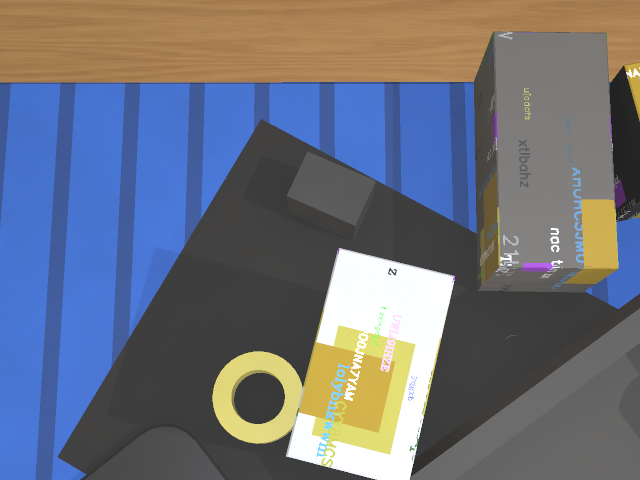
Input: How far is the box at (544,163) from me, looking through this camera? No need to be exact. Don't use digits.
Output: Fifty-five centimetres
Input: camera to the surface at (338,256) distance pls
No need to be exact. Don't use digits.
Output: Forty-seven centimetres
Input: Depth to the surface at (373,79), please. No need to be exact. Don't use digits.
Output: One hundred fifty-six centimetres
Input: Determine the distance from the surface at (338,256) to the surface at (326,334). No need to be exact. Don't use digits.
Output: Four centimetres
Input: Which one is closer to the lens, the surface at (81,213) or the surface at (326,334), in this image?
Output: The surface at (326,334)
